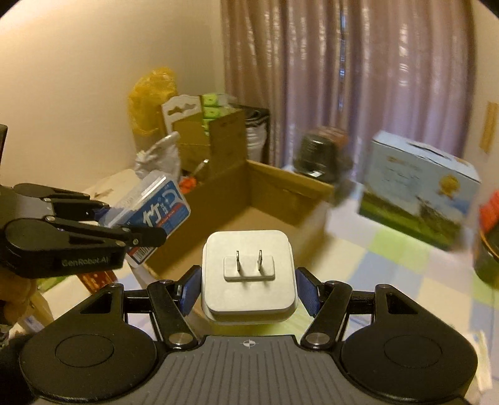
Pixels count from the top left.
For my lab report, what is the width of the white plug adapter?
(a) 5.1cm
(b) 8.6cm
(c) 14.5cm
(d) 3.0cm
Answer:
a
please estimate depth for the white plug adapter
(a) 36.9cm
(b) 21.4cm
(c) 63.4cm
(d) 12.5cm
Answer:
d
